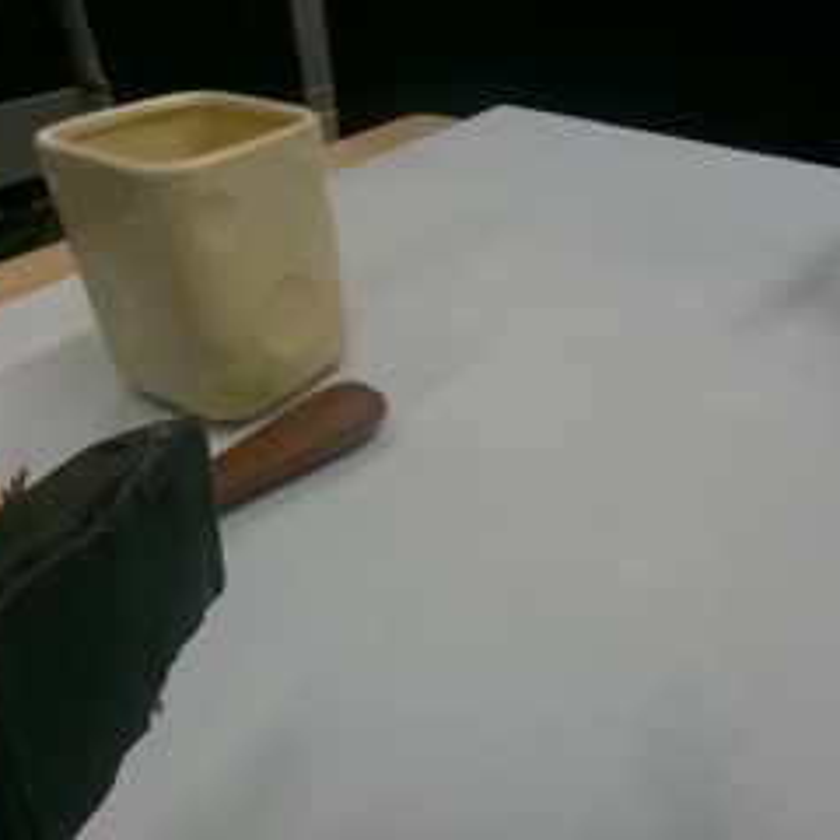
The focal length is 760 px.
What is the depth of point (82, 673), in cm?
6.3
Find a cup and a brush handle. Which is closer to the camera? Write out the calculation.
Cup: pixel (183, 173), depth ≈ 24.6 cm
Brush handle: pixel (323, 428), depth ≈ 28.7 cm
Depths: 24.6 < 28.7
Closer to the camera: cup
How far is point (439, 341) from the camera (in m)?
0.367
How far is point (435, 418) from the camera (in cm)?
31.9
